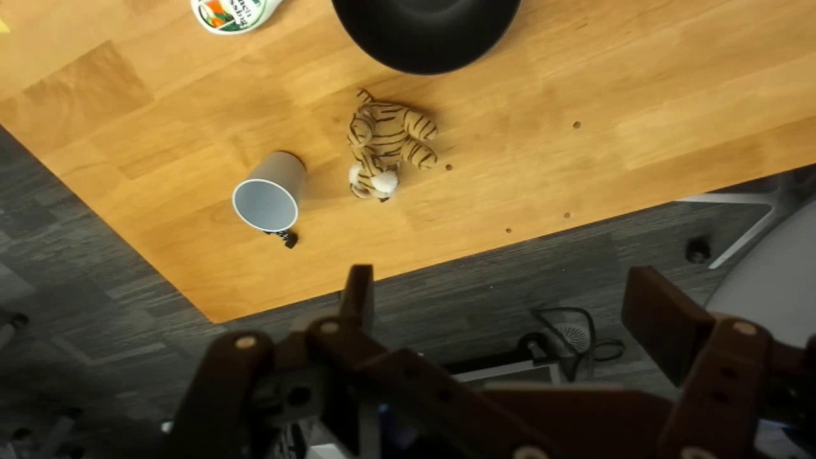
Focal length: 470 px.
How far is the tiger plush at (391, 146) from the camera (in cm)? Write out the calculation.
Physical size ≈ 11.2 cm
Opposite edges: (379, 198), (402, 106)
Size in pixels = √((402 - 379)² + (198 - 106)²) = 95 px
Distance from the camera = focal length · physical size / size in pixels = 470 · 11.2 / 95 = 55.4 cm
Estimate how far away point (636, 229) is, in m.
1.524
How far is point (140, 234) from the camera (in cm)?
72.6
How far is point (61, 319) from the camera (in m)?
2.228
